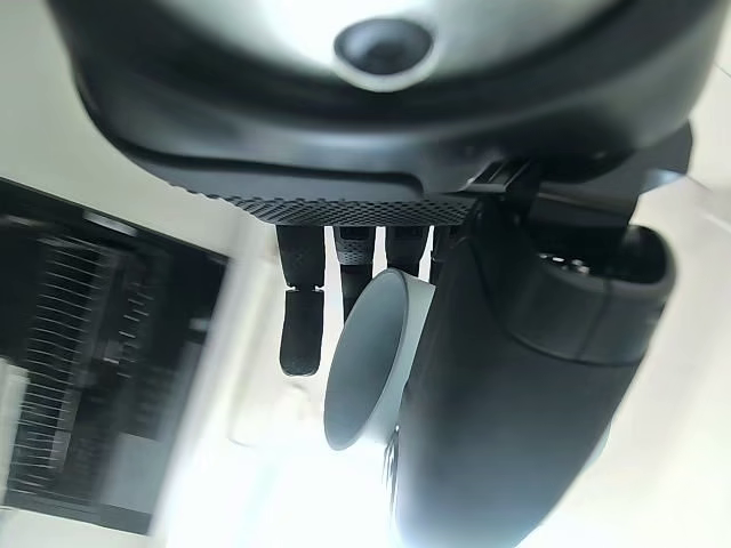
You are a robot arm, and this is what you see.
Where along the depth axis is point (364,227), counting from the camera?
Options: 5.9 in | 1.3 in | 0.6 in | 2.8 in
5.9 in
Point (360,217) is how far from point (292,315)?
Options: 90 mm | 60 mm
60 mm
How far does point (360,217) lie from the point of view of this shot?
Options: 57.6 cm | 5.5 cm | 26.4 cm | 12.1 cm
12.1 cm
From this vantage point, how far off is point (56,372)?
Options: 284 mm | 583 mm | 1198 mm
583 mm
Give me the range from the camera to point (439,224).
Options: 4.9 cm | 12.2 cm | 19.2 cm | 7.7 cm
12.2 cm
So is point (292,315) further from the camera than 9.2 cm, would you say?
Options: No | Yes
Yes
